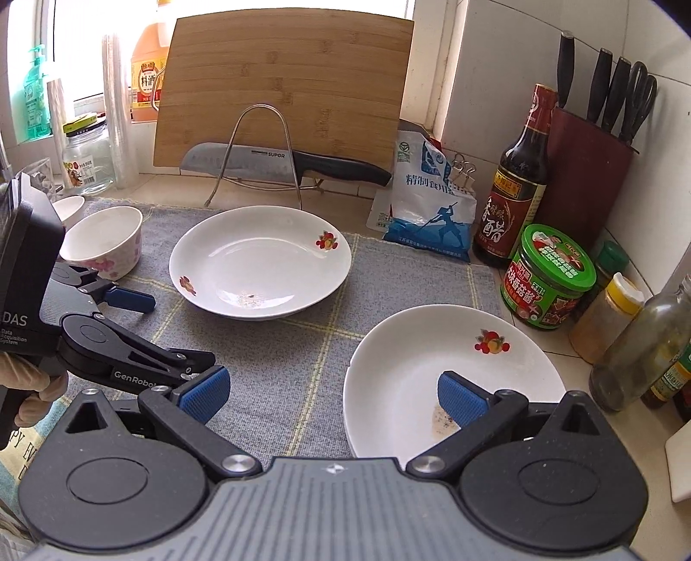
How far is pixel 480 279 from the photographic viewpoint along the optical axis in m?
0.36

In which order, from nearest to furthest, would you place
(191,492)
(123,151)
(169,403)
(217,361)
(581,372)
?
(191,492) → (169,403) → (217,361) → (581,372) → (123,151)

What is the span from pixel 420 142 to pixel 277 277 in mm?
253

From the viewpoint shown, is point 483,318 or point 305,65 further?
point 305,65

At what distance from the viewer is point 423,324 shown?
0.26 metres

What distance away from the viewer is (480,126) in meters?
0.38

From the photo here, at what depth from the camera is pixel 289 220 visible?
0.37m

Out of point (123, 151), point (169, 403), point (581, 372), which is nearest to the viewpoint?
point (169, 403)

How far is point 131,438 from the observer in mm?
56

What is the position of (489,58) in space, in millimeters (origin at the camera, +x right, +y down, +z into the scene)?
(210, -321, 307)

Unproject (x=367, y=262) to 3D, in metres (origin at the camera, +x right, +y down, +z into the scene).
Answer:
(0.038, -0.038, 0.363)

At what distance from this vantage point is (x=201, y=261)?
324mm

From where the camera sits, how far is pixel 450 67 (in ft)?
1.23

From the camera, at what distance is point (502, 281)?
36.8cm

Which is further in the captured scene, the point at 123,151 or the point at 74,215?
the point at 123,151

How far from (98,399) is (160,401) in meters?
0.02

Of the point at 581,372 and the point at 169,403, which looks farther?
the point at 581,372

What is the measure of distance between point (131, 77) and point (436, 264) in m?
0.62

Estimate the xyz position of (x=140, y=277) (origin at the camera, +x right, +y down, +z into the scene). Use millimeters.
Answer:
(-214, -20, 310)

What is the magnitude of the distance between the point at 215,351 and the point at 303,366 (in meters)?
0.08

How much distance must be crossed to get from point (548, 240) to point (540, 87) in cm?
17.9

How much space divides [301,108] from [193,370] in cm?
34.3

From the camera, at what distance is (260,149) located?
1.254 ft
